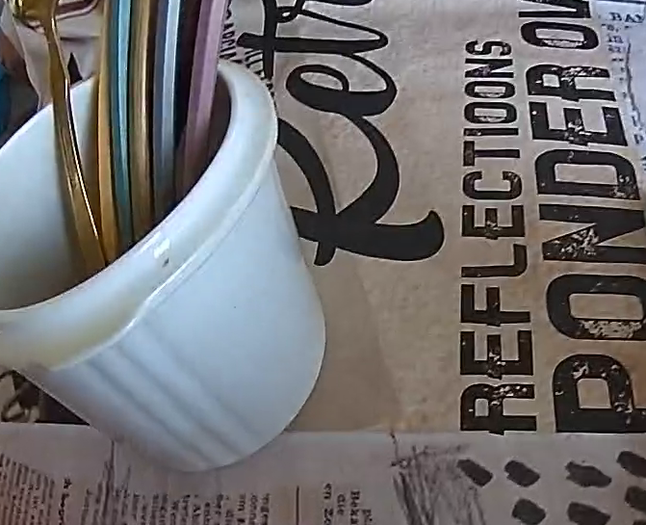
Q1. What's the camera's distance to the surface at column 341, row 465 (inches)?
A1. 7 in

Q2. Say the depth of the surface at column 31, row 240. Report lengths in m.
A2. 0.15 m

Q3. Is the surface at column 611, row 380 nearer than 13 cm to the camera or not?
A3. no

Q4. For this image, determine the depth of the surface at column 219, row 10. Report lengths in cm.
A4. 13 cm

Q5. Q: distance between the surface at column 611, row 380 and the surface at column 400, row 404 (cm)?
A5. 7 cm

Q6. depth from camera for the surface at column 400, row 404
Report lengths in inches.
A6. 7 in

